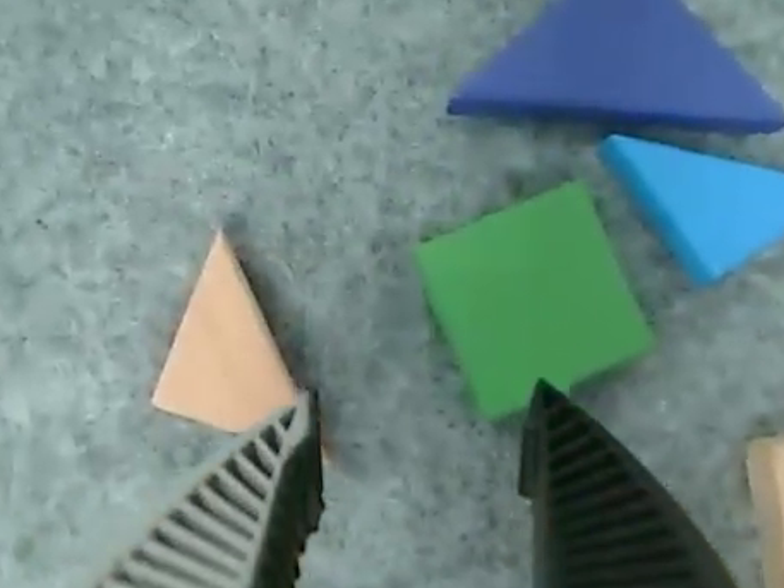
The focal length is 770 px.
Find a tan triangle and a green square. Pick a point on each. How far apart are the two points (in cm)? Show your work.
Tan triangle: pixel (223, 381), depth ~ 14.0 cm
Green square: pixel (532, 300), depth ~ 14.5 cm
Offset in the image plane ~ 5.9 cm
Depth offset = 14.5 - 14.0 = 0.5 cm
Total distance = sqrt(offset in the image plane**2 + depth offset**2) = sqrt(5.9**2 + 0.5**2) = 5.9 cm
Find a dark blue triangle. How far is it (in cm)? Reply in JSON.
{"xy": [616, 55], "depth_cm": 15.0}
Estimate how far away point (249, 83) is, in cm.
15.3
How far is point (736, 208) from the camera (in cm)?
14.9
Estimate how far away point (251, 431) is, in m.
0.113
